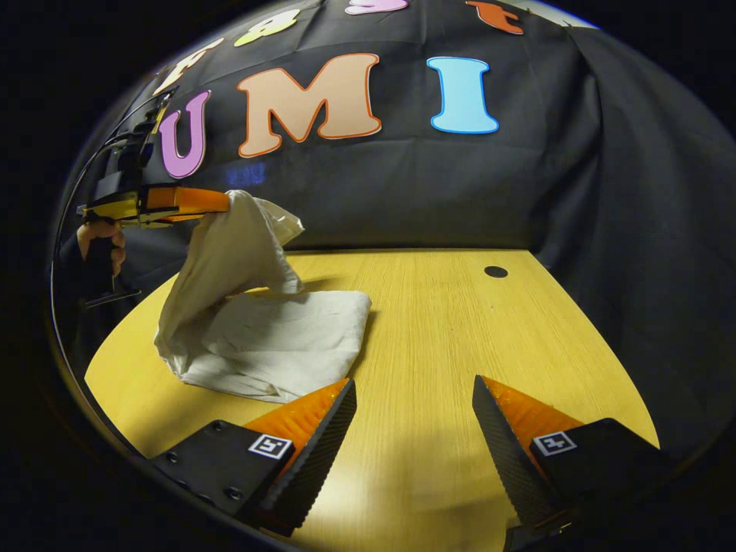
From where the picture was taken, the yellow wooden table at column 428, row 322 is about 39.9 cm away.
Looking through the camera, the surface at column 438, row 102 is about 42.3 cm away.
Measured from the camera, the surface at column 470, row 386 is 26.7 cm away.
The camera sees the white trousers at column 267, row 337 at a depth of 35.2 cm.
The distance between the lens and the surface at column 553, row 152 is 40.0 cm.
Of the surface at column 442, row 270 and the surface at column 299, row 422, the shallower in depth is the surface at column 299, row 422.
